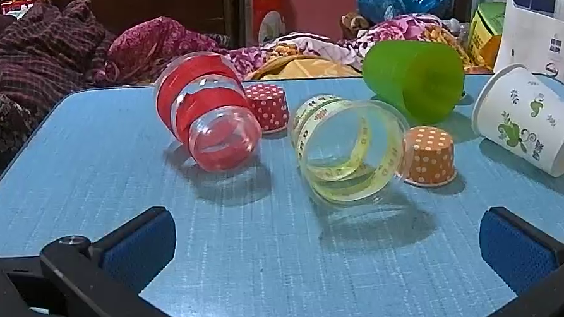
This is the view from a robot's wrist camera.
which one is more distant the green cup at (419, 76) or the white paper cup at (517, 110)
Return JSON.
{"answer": "green cup"}
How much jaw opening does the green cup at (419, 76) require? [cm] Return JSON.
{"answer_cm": 9.1}
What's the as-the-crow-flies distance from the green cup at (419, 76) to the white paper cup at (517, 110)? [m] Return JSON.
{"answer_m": 0.093}
